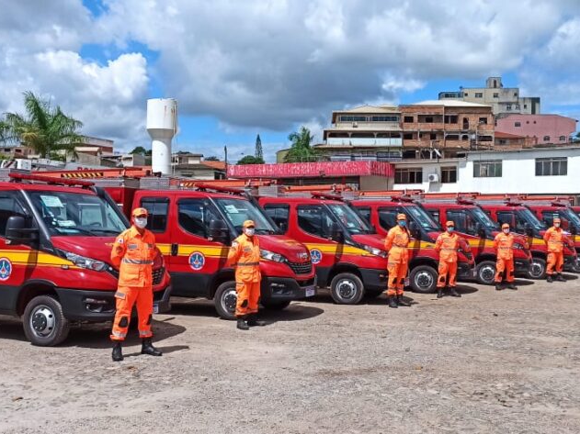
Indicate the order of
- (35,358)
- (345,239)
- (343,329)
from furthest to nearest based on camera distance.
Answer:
(345,239) → (343,329) → (35,358)

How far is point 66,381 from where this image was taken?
21.8 feet

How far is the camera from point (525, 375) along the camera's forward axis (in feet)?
23.2

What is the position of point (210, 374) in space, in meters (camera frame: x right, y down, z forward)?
(-0.80, 1.60, 6.94)

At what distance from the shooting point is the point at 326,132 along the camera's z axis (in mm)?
73883

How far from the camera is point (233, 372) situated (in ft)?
23.2

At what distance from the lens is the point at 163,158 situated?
22164 mm

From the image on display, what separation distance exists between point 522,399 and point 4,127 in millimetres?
23481

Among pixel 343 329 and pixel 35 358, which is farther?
pixel 343 329

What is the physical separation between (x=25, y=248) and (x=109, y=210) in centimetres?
131

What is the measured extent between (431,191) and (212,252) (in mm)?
35348

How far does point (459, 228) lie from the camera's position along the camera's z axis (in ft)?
53.9

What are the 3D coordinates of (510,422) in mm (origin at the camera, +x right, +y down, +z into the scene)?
(1751, 1635, 5445)

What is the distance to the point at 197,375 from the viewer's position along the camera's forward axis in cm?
691

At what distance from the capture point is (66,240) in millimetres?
8112

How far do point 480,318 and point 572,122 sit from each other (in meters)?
75.0

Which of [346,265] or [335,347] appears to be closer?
[335,347]

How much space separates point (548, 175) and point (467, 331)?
3366 centimetres

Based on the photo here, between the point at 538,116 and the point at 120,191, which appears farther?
the point at 538,116

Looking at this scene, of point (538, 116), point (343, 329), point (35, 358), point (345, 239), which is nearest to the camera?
point (35, 358)

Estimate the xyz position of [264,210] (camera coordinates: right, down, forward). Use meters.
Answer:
(-0.46, -0.11, 12.28)

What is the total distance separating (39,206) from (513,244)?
1100 centimetres

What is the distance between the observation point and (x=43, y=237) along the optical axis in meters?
8.12
